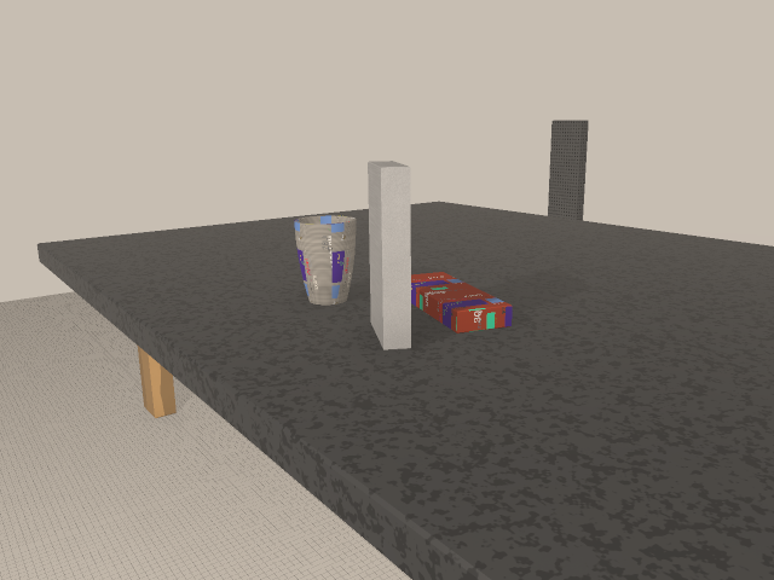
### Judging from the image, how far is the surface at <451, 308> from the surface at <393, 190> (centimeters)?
12.5 centimeters

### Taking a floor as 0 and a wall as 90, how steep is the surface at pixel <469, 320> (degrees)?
90 degrees

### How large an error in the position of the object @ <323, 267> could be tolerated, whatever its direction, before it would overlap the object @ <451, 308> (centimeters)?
4.7 centimeters

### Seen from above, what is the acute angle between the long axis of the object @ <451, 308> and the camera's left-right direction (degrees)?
70 degrees

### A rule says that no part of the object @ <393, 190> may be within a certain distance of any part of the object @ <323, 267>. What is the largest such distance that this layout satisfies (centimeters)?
6.4 centimeters

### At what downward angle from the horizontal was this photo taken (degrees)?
14 degrees

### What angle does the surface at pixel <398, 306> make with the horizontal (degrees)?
90 degrees

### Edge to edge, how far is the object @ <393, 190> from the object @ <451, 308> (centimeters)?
3.5 centimeters

